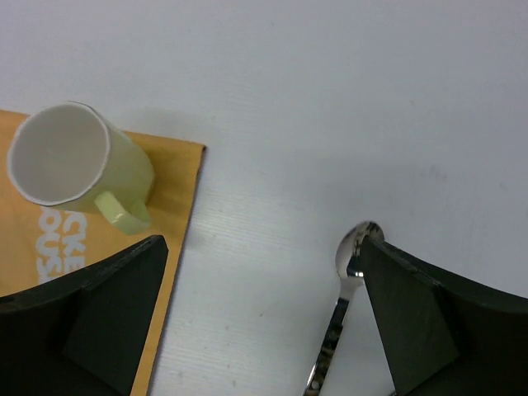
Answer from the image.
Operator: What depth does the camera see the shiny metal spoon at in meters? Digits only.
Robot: 0.306
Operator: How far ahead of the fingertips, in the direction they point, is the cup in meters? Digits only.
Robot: 0.105
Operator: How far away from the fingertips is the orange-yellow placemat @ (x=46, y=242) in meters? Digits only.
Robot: 0.302
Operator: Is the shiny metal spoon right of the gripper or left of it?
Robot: right
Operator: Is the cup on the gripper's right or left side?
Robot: left
